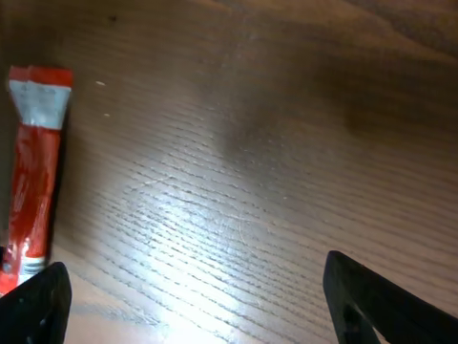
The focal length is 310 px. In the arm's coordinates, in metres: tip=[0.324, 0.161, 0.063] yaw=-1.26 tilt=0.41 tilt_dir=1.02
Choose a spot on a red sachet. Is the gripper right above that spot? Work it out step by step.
Red sachet: at (30, 182)
Spot straight below the gripper: (227, 220)
Offset right in the image ≈ -0.117 m
Offset up in the image ≈ 0.016 m
Image right, in the arm's axes = (cos(yaw), sin(yaw)) = (cos(-1.26), sin(-1.26)) = (0.306, -0.952)
Image up, in the arm's axes = (-sin(yaw), cos(yaw)) = (0.952, 0.306)
Move = offset right * image right + offset up * image up = -0.117 * (0.306, -0.952) + 0.016 * (0.952, 0.306) = (-0.021, 0.116) m
Goal = tip + move = (0.324, 0.161) + (-0.021, 0.116) = (0.303, 0.277) m
Distance to move = sqrt((-0.021)^2 + 0.116^2) = 0.118 m
Lined up (within 0.02 m)? 0.118 >= 0.02, so no
